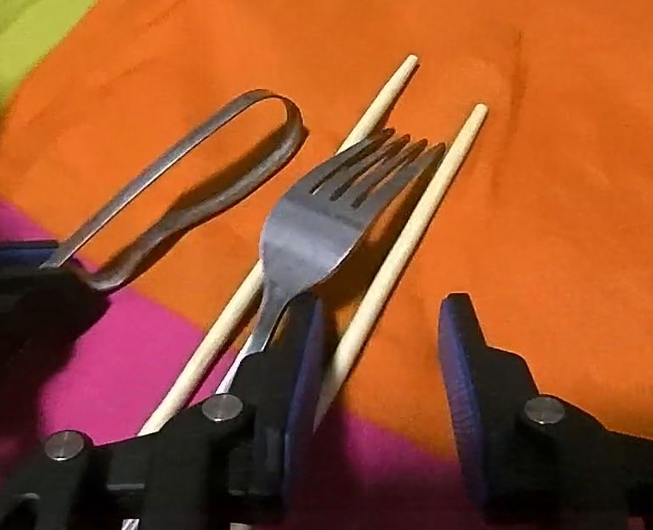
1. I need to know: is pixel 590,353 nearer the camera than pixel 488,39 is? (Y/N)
Y
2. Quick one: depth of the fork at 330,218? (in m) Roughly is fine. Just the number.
0.12
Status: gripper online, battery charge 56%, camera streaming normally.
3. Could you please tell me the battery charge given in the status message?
The battery charge is 56%.
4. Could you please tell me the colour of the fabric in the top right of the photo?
The fabric there is orange.
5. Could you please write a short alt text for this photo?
A metal fork lies with two pale sticks and a looped metal object on colourful fabric, with dark gripper fingers in front.
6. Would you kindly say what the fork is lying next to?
Two pale, slender sticks
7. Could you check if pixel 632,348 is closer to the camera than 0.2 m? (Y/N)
Y
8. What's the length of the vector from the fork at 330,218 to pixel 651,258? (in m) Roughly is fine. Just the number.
0.08
